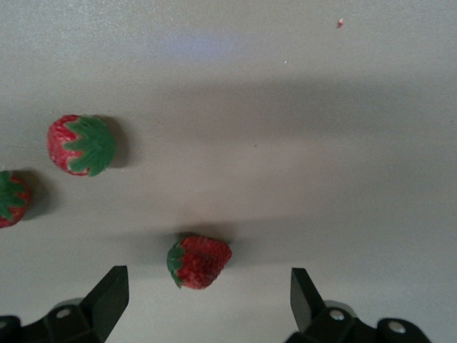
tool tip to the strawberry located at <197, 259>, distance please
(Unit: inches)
~0.5 in
